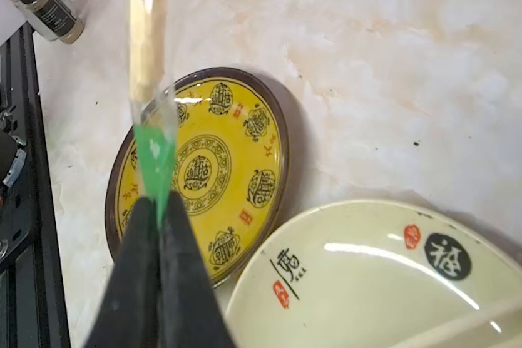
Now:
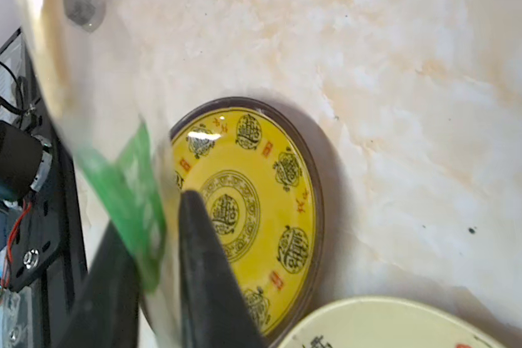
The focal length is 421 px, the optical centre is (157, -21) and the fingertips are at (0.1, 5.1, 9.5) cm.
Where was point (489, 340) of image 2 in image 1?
[433, 214]
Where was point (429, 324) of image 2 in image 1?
[382, 216]
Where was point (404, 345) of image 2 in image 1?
[360, 238]
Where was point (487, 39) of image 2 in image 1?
out of view
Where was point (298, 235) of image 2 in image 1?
[266, 175]
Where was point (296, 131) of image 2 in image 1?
[266, 89]
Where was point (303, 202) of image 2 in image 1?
[271, 147]
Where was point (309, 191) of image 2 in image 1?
[276, 136]
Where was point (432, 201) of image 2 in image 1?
[382, 128]
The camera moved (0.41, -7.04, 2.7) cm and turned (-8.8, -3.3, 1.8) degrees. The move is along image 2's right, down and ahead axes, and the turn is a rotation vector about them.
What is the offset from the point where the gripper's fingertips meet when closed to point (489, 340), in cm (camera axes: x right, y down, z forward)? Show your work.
Same point in image 1: (433, 214)
Lens distortion: small
Corrected for the turn = (433, 214) rotated by (8.8, 3.3, -1.8) degrees = (454, 134)
Parallax in y = 134 - 340 = -206 px
Pixels from centre = 134 - (-21) = 155 px
Depth = (focal length × move down - pixels from centre × move ahead) / parallax = (421 × (-7.04) - 155 × 2.7) / (-206) = (-2963.84 - 418.5) / (-206) = -3382.34 / (-206) = 16.4 cm
Right of the camera ≈ 12.9 cm
Down from the camera ≈ 13.1 cm
Offset = (right, down, depth) - fingertips = (12.9, 13.1, 16.4) - (0.1, 5.1, 9.5) = (12.8, 8.0, 6.9) cm
Between the fingers? no
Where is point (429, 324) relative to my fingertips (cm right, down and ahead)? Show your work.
Same point in image 1: (382, 216)
Lens distortion: small
Corrected for the turn = (382, 216) rotated by (8.8, 3.3, -1.8) degrees = (403, 136)
Parallax in y = 136 - 324 = -188 px
Pixels from centre = 136 - (-21) = 157 px
Depth = (focal length × move down - pixels from centre × move ahead) / parallax = (421 × (-7.04) - 157 × 2.7) / (-188) = (-2963.84 - 423.9) / (-188) = -3387.74 / (-188) = 18.0 cm
Right of the camera ≈ 11.7 cm
Down from the camera ≈ 13.8 cm
Offset = (right, down, depth) - fingertips = (11.7, 13.8, 18.0) - (0.1, 5.1, 9.5) = (11.6, 8.7, 8.5) cm
Between the fingers? no
